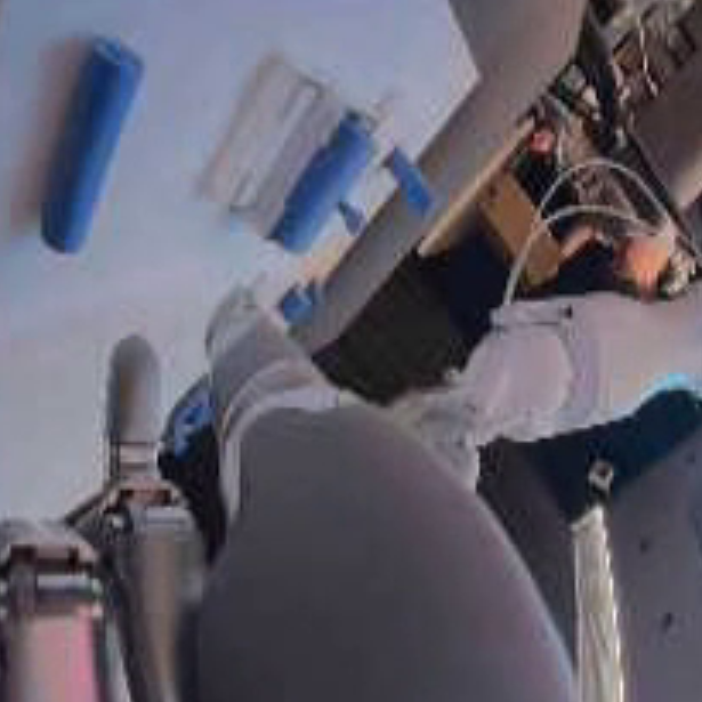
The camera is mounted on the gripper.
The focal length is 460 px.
pixel (131, 296) observed depth (millimeters)	192
pixel (501, 422) vs pixel (97, 83) farther	pixel (501, 422)
pixel (25, 354) camera distance (millimeters)	150
pixel (306, 172) z-depth (millimeters)	213
true distance pixel (66, 285) to pixel (501, 422) (millimeters)	401
pixel (227, 104) observed depth (millimeters)	162
pixel (66, 285) observed depth (millimeters)	148
measured distance pixel (97, 83) to pixel (25, 354) (millimeters)	103
